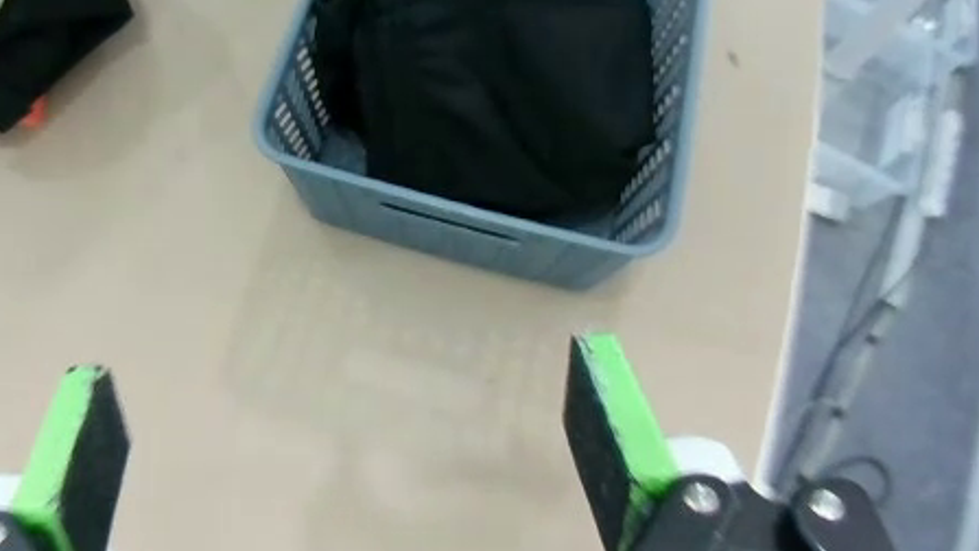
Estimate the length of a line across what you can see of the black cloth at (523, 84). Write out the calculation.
Real span ~ 19.4 cm
Edge pixels: (315, 59), (652, 100)
Span in pixels = sqrt((652 - 315)**2 + (100 - 59)**2) = 339 px
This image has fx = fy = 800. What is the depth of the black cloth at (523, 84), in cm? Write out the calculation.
Distance from the camera = focal length * real span / span in pixels = 800 * 19.4 / 339 = 45.8 cm
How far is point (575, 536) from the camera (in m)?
0.44
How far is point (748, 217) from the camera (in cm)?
50.2
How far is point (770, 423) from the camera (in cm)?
45.1
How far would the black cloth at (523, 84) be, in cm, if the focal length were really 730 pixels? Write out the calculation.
Distance from the camera = focal length * real span / span in pixels = 730 * 19.4 / 339 = 41.8 cm
